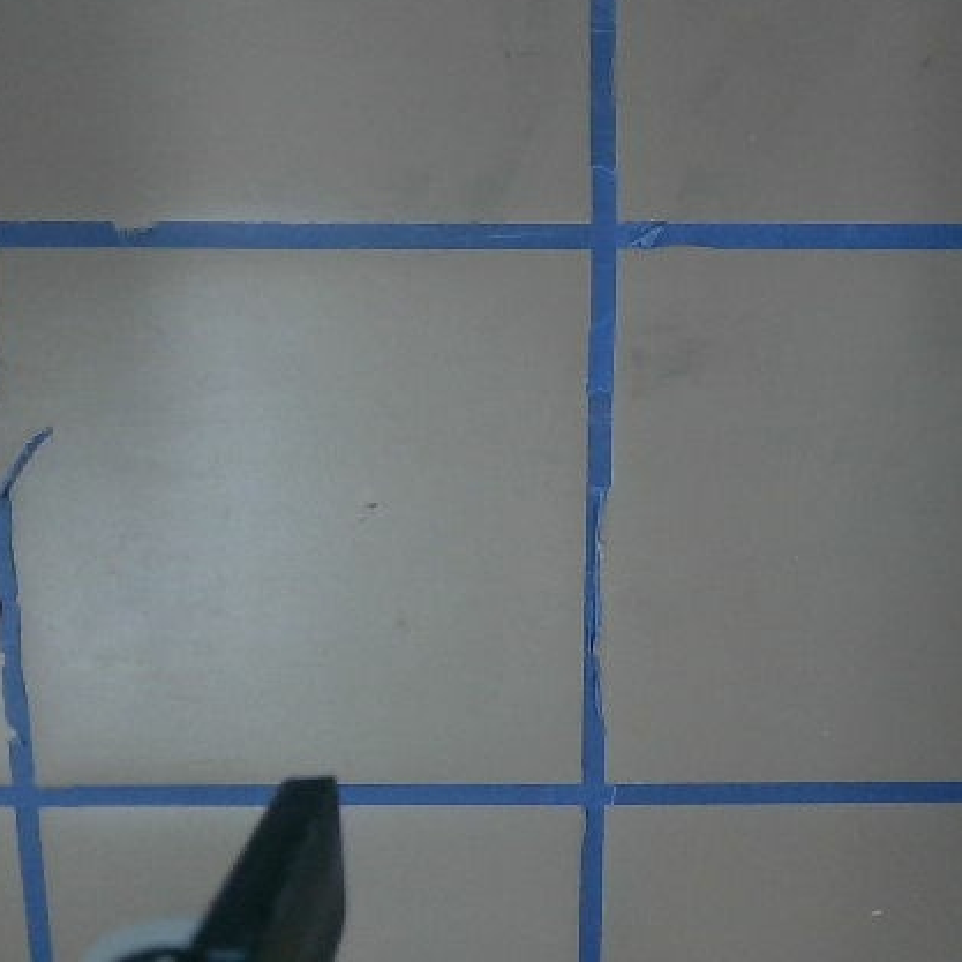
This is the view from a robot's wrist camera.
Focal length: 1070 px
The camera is 425 mm above the tabletop.
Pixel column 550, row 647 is 0 mm above the tabletop.
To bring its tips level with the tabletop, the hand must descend 279 mm.
